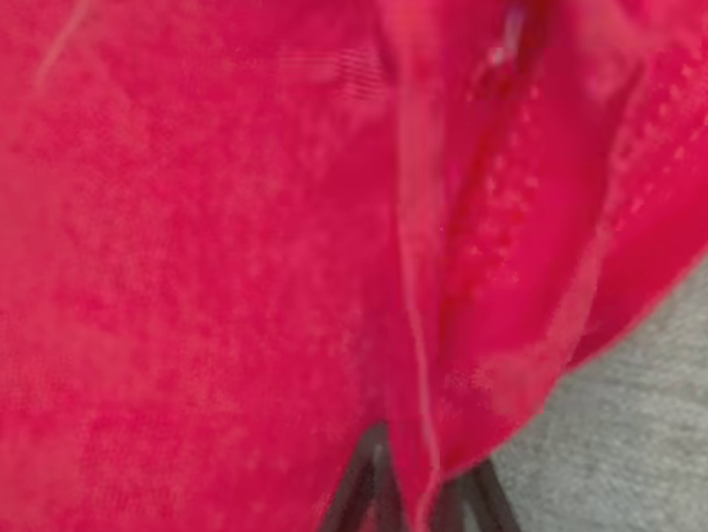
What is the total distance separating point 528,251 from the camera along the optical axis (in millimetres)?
88

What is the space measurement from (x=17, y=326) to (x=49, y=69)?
0.032m

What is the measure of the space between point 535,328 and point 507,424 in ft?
0.037

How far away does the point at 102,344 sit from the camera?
0.102 metres

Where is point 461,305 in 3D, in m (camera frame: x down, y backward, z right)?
(0.005, -0.090, 0.012)

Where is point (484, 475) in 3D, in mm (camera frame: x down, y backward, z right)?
(24, -87, 15)

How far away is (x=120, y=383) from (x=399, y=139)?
0.046 meters

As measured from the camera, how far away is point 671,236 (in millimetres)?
88

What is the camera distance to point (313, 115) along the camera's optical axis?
0.315 feet

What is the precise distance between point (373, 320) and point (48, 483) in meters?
0.048

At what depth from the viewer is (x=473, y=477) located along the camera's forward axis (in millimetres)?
89

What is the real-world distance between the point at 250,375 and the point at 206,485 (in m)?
0.015

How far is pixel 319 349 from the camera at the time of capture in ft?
0.313

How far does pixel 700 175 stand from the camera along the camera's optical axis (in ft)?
0.286

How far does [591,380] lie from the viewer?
0.299 ft

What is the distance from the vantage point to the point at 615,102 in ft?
0.281

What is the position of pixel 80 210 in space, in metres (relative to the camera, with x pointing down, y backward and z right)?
(-0.007, -0.102, -0.034)
